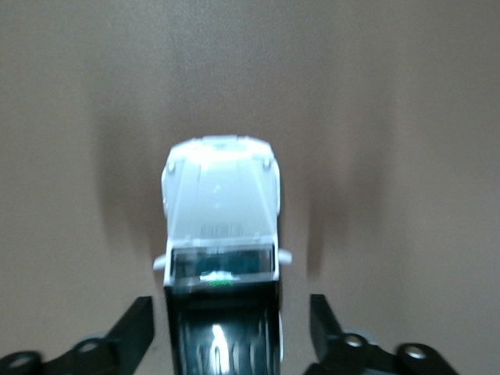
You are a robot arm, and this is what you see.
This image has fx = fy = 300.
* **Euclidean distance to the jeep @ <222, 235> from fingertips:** 56 millimeters
